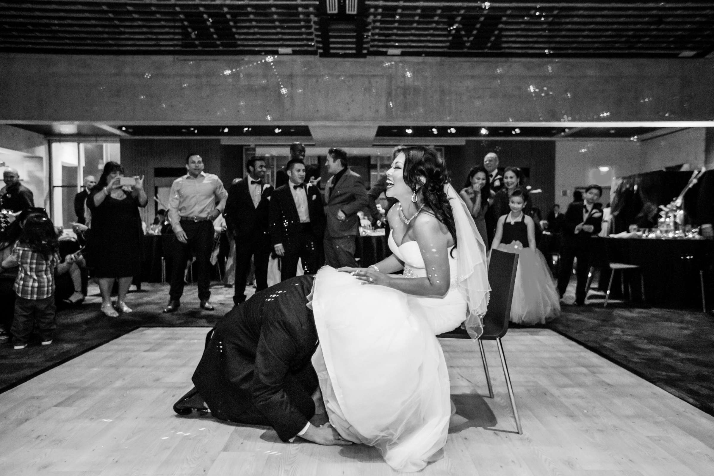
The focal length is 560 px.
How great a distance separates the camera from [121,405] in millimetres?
2830

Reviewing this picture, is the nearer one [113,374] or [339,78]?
[113,374]

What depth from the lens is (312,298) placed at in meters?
2.27

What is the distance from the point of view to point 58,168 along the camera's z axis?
14.6 metres

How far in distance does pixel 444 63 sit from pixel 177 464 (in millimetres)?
6235

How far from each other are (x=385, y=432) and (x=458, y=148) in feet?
43.2

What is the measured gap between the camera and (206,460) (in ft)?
7.12

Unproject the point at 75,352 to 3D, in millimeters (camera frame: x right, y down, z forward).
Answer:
(-1961, 802, 3881)

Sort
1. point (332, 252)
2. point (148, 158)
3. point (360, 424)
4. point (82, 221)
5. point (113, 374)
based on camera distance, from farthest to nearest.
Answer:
point (148, 158) → point (82, 221) → point (332, 252) → point (113, 374) → point (360, 424)

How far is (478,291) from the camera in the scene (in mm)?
2465

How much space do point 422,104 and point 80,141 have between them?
10866 mm

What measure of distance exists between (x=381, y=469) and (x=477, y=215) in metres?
3.83

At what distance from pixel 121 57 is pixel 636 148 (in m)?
12.6

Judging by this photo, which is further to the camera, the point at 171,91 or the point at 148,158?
the point at 148,158

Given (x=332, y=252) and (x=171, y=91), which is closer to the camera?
(x=332, y=252)

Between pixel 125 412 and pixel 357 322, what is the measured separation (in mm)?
1368

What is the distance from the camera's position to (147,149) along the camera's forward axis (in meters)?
14.2

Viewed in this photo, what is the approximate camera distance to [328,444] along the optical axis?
230 cm

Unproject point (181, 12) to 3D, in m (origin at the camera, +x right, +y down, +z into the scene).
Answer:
(-1.91, -2.46, 6.05)

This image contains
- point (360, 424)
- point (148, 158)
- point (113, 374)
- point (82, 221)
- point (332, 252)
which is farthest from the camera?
point (148, 158)

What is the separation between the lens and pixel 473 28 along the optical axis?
6398 millimetres

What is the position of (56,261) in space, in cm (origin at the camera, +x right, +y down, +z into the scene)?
(-237, 19, 439)

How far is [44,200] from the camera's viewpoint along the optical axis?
14094mm
